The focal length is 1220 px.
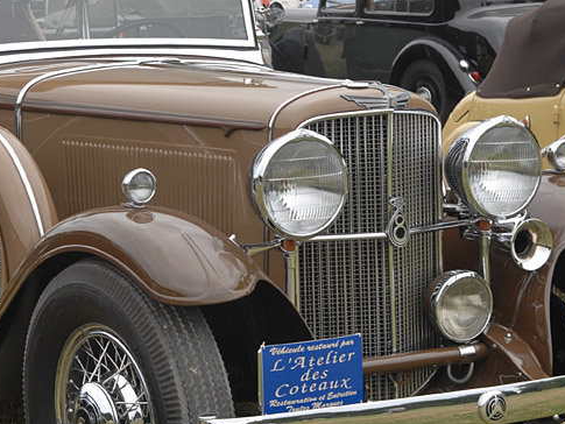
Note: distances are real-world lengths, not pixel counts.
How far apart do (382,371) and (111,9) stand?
1931 millimetres

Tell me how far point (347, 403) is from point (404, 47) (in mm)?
8042

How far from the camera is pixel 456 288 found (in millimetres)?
3593

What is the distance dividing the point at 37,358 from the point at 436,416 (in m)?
1.13

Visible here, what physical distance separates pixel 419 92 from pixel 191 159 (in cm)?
752

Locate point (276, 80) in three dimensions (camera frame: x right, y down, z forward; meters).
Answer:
(-0.02, -0.42, 3.89)

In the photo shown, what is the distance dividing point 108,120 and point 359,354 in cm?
114

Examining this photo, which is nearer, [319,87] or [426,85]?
[319,87]

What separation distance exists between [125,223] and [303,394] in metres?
0.64

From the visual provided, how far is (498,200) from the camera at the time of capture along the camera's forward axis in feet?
11.9

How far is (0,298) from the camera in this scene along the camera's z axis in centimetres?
361

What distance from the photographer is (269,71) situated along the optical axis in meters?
4.30

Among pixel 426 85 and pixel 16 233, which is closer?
pixel 16 233

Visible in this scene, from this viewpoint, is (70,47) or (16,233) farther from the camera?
(70,47)

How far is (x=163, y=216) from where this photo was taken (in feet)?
10.7

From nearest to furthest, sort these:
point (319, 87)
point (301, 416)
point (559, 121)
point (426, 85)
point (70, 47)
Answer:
1. point (301, 416)
2. point (319, 87)
3. point (70, 47)
4. point (559, 121)
5. point (426, 85)

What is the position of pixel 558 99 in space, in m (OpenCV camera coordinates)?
(1.35, -0.55, 6.17)

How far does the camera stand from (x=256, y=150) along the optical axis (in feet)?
11.2

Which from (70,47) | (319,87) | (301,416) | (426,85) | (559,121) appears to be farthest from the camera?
(426,85)

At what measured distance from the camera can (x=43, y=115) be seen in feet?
13.0

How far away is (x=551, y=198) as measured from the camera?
12.7 ft

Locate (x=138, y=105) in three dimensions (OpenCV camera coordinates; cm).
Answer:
(-45, -33, 376)

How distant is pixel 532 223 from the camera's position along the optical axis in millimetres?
3679
